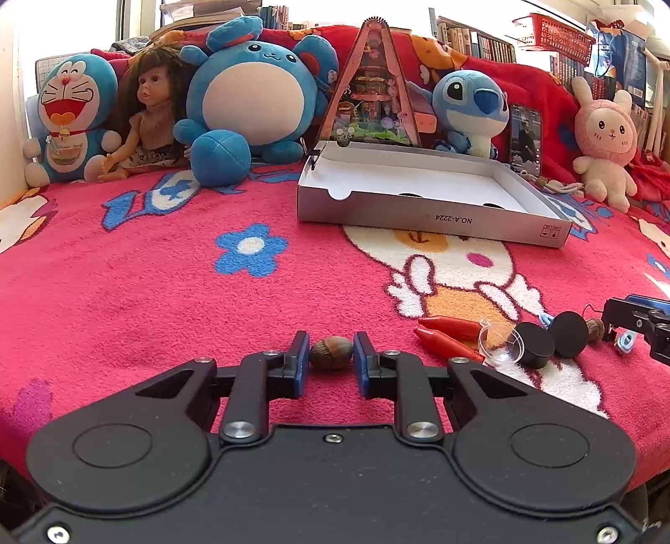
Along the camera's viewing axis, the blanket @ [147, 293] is 7.7 inches out.
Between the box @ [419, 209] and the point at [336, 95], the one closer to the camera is the box @ [419, 209].
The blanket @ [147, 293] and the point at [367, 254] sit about 6.8 inches from each other.
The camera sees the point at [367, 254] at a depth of 10.0 inches.
